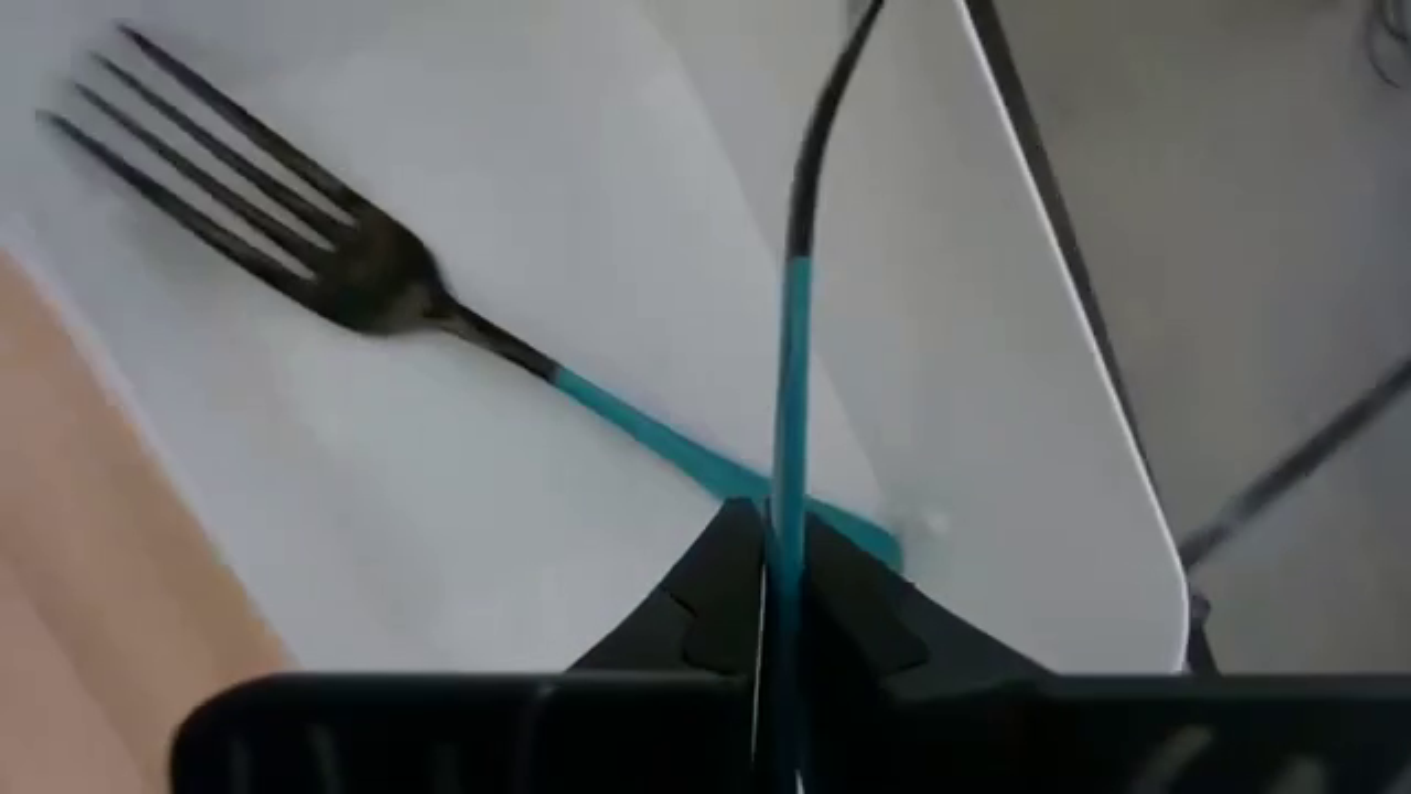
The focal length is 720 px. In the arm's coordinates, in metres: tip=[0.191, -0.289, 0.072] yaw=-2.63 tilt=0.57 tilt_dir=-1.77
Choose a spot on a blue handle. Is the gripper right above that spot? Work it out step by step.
Blue handle: pixel (708, 466)
Spot straight below the gripper: (631, 492)
Gap right in the picture ≈ 0.020 m
Gap up in the picture ≈ 0.006 m
Picture right, in the arm's axes = (cos(yaw), sin(yaw)) = (cos(-2.63), sin(-2.63)) = (-0.872, -0.490)
Picture up, in the arm's axes = (-sin(yaw), cos(yaw)) = (0.490, -0.872)
Move = gap right * picture right + gap up * picture up = 0.020 * (-0.872, -0.490) + 0.006 * (0.490, -0.872) = (-0.015, -0.015) m
Target = tip + move = (0.191, -0.289) + (-0.015, -0.015) = (0.176, -0.304) m
Distance to move = sqrt((-0.015)^2 + (-0.015)^2) = 0.021 m
Lined up (within 0.02 m)? 0.021 >= 0.02, so no
